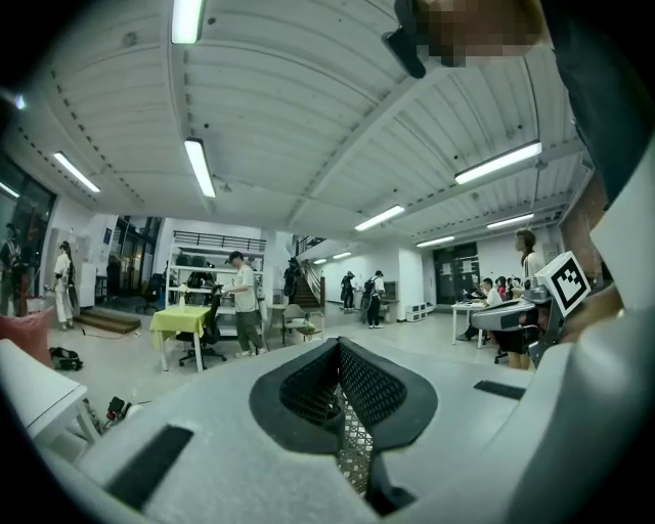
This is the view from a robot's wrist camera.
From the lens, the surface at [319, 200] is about 2.716 m away.
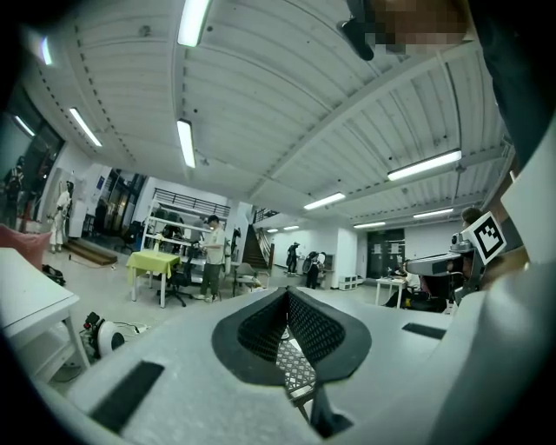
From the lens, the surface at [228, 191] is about 3.843 m away.
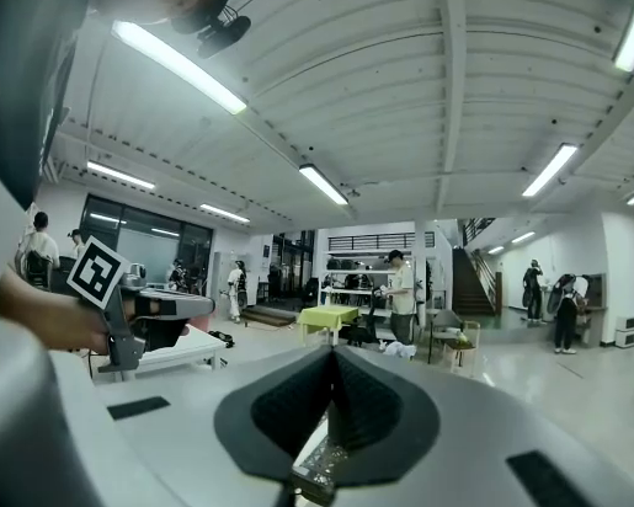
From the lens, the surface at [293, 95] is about 1.457 m away.
